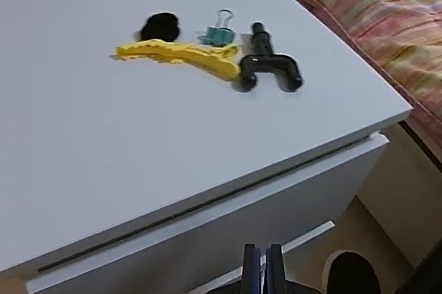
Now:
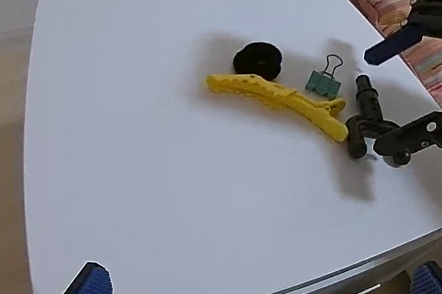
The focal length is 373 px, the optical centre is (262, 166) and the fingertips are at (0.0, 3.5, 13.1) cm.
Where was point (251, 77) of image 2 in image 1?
[152, 41]
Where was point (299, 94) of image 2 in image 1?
[194, 47]
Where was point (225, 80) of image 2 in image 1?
[131, 48]
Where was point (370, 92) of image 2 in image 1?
[262, 35]
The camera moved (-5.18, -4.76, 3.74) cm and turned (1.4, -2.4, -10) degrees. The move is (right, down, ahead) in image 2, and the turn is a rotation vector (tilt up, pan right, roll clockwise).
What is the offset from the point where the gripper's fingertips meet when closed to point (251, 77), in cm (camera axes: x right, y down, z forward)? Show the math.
Same point in image 1: (152, 41)
Lens distortion: too large to triangulate
Depth: about 26.3 cm
Right of the camera = (x - centre x) * depth / focal length = (251 - 262) * 26.3 / 373 = -0.8 cm
Down from the camera = (y - centre y) * depth / focal length = (77 - 166) * 26.3 / 373 = -6.3 cm
Offset = (right, down, depth) - fingertips = (-0.8, -6.3, 26.3) - (0.0, 3.5, 13.1) = (-0.8, -9.8, 13.2) cm
Would the fingertips close on that exact spot? no
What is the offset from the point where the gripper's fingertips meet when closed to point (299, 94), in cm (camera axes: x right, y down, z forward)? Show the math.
Same point in image 1: (194, 47)
Lens distortion: small
Without the rotation = (194, 47) rotated by (-1.4, 2.4, 10) degrees = (231, 49)
Parallax in x = 231 - 299 = -68 px
Pixels from centre = 231 - 262 = -31 px
Depth = (focal length * move right - pixels from centre * move ahead) / parallax = (373 * (-5.18) - (-31) * 3.74) / (-68) = (-1932.14 - (-115.94)) / (-68) = -1816.2 / (-68) = 26.7 cm
Right of the camera = (x - centre x) * depth / focal length = (299 - 262) * 26.7 / 373 = 2.6 cm
Down from the camera = (y - centre y) * depth / focal length = (94 - 166) * 26.7 / 373 = -5.2 cm
Offset = (right, down, depth) - fingertips = (2.6, -5.2, 26.7) - (0.0, 3.5, 13.1) = (2.6, -8.7, 13.6) cm
Would the fingertips close on that exact spot? no
